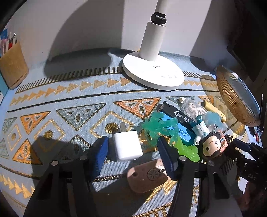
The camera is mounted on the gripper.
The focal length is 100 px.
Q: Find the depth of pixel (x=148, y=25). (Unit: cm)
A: about 16.7cm
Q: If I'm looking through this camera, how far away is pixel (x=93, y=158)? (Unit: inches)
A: about 2.9in
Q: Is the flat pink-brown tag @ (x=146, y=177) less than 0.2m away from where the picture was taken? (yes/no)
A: yes
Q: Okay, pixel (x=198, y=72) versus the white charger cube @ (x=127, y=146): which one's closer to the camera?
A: the white charger cube @ (x=127, y=146)
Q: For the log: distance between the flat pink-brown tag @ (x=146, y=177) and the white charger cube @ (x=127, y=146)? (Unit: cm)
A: about 4.5cm
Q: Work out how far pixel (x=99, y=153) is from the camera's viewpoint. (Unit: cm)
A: about 8.1cm
